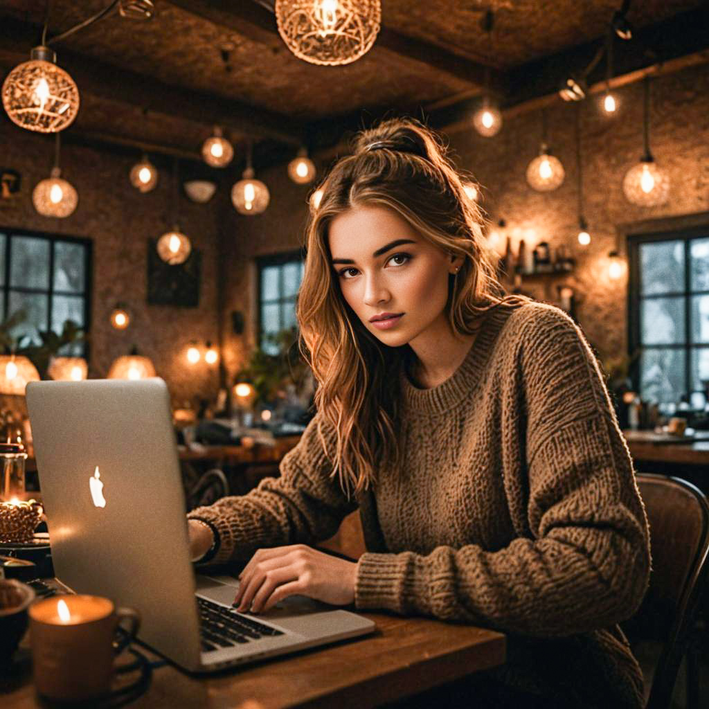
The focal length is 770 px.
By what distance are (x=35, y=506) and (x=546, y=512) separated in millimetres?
956

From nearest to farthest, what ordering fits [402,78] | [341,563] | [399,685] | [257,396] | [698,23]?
[399,685] → [341,563] → [698,23] → [402,78] → [257,396]

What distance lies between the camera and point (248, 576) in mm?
1148

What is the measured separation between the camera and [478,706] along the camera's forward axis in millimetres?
1200

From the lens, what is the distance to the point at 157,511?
0.86m

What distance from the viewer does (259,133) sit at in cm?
760

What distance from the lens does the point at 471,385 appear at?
145cm

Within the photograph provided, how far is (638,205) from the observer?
613 centimetres

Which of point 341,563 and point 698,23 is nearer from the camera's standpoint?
point 341,563

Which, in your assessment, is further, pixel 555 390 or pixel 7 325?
pixel 7 325

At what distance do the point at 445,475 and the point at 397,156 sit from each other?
62 cm

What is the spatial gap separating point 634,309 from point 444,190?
5.16m

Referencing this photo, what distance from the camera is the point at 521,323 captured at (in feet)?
4.55

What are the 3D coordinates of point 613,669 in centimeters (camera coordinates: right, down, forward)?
(43, 53, 129)

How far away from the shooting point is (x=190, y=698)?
800 mm

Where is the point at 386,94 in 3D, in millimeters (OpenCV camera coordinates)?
(287, -2365, 7008)

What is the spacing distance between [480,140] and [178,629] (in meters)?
6.90

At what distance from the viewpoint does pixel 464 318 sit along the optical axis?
4.90 feet

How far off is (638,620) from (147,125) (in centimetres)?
763

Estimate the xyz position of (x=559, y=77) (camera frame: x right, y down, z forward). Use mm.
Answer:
(1616, -2182, 6062)

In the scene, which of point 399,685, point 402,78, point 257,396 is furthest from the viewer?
point 257,396

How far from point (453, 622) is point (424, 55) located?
531 centimetres

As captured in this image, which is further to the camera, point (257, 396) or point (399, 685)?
point (257, 396)
